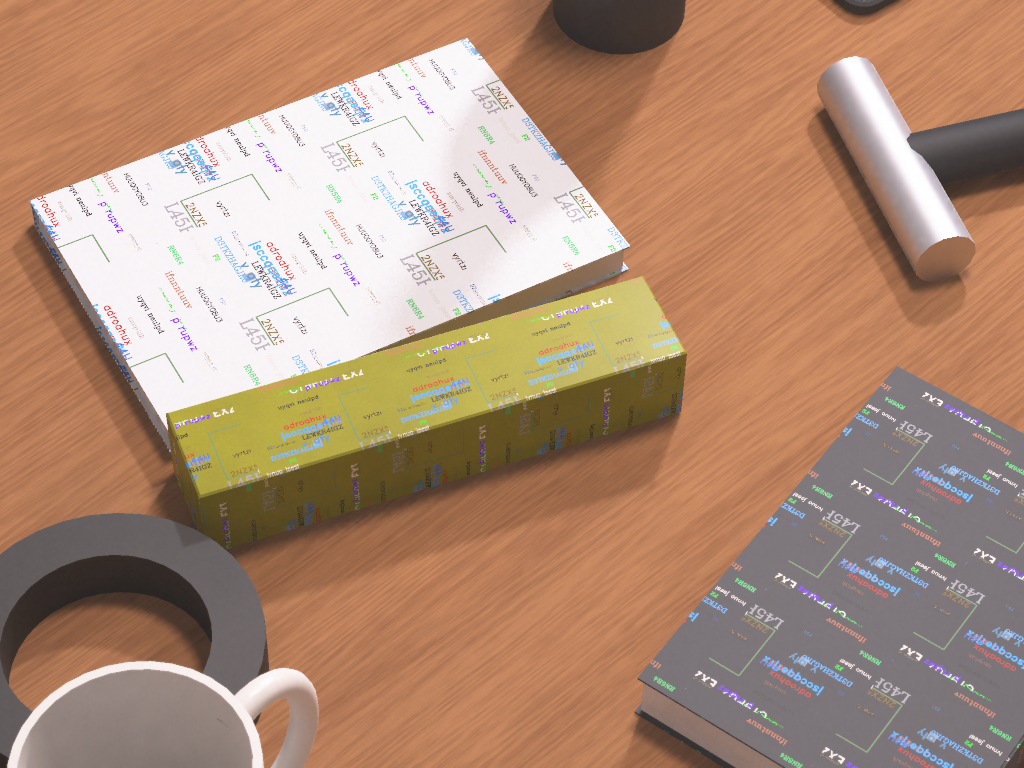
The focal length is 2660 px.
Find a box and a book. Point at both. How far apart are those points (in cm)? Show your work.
Box: pixel (426, 413), depth: about 100.7 cm
Book: pixel (326, 233), depth: about 109.6 cm
Gap in the image plane: about 8.5 cm
Depth gap = 109.6 - 100.7 = 8.9 cm
Distance = sqrt(gap in the image plane^2 + depth gap^2) = sqrt(8.5^2 + 8.9^2) = 12.3 cm
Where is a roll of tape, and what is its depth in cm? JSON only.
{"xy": [128, 567], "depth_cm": 98.6}
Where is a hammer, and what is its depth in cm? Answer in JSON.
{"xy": [917, 163], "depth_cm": 111.0}
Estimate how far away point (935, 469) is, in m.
1.012
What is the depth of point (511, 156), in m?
1.125
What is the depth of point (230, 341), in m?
1.058
